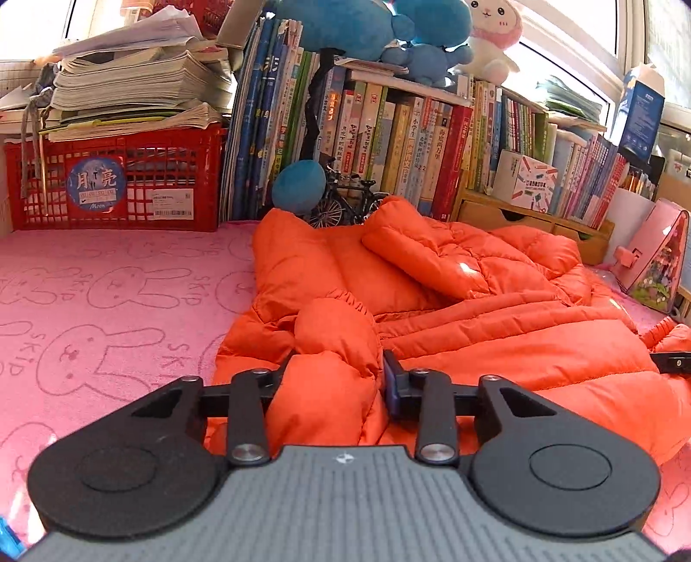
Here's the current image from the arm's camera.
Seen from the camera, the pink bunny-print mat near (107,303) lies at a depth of 221 mm.
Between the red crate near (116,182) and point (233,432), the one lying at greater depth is the red crate near (116,182).
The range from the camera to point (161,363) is 184 mm.
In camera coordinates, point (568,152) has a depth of 500 mm.
